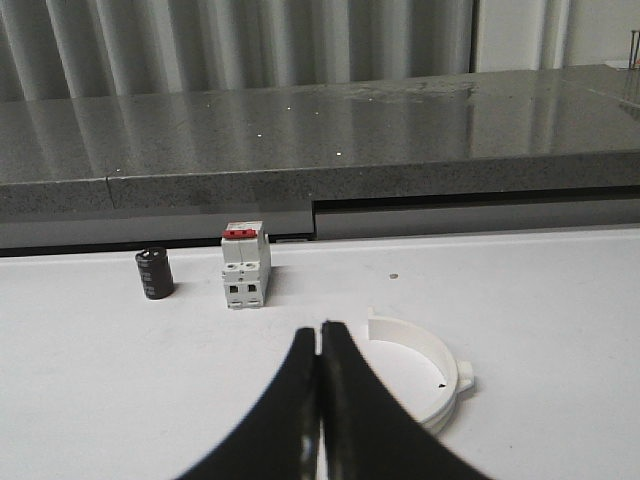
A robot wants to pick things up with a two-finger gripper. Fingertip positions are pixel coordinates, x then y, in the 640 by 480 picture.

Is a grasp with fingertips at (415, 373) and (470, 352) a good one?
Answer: Yes

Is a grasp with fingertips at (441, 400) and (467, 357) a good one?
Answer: No

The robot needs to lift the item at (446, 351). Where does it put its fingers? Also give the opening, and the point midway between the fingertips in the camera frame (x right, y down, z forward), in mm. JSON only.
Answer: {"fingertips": [[424, 366], [465, 356]], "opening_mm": 34, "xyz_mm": [100, 104, 385]}

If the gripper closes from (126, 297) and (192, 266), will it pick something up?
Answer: Yes

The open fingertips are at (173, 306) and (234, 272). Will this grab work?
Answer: No

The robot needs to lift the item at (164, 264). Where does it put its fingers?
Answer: [[129, 285], [181, 278]]

